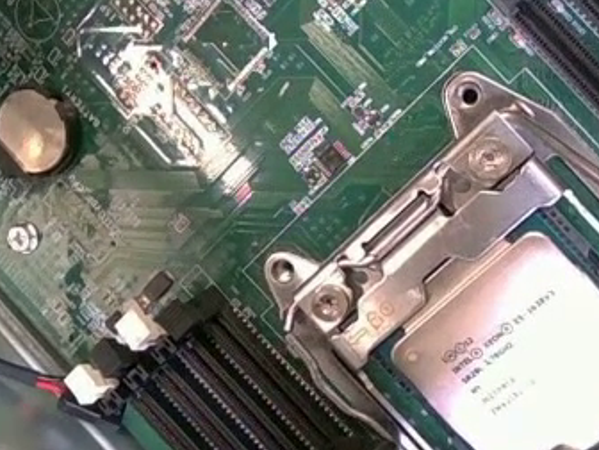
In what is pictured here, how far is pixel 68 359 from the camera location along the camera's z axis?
7.24 inches

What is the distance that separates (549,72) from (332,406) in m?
0.087

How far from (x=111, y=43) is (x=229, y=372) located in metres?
0.082

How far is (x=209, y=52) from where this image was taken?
0.161m

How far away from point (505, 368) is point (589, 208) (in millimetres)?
37

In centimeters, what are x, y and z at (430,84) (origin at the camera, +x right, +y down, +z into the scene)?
(2.7, -2.9, 14.8)

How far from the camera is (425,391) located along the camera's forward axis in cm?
15.0

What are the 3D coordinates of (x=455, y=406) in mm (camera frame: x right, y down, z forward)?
(34, 39, 149)

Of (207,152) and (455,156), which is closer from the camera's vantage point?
(455,156)

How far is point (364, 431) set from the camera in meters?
0.161

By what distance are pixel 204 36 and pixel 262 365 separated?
0.251 feet

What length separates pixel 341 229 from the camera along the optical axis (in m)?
0.158

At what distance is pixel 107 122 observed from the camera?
0.557 feet

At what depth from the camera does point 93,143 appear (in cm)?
17.2

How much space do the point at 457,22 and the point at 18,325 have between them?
0.429ft

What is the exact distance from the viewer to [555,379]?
0.466 feet

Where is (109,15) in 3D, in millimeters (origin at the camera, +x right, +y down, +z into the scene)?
(-44, -48, 166)

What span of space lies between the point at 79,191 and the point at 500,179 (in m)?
0.100

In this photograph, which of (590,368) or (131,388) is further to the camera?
(131,388)

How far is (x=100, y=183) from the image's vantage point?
17.3cm

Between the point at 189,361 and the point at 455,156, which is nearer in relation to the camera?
the point at 455,156
